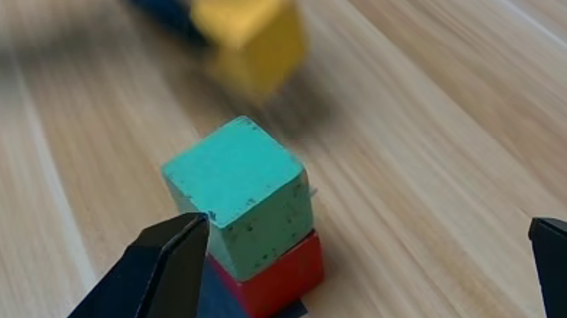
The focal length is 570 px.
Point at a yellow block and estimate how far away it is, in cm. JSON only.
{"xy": [248, 16], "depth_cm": 26.5}
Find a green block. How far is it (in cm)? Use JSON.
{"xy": [237, 178], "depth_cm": 20.8}
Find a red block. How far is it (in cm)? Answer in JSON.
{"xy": [295, 272], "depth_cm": 24.8}
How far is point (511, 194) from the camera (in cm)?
29.3
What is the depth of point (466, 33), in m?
0.375
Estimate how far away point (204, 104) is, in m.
0.347
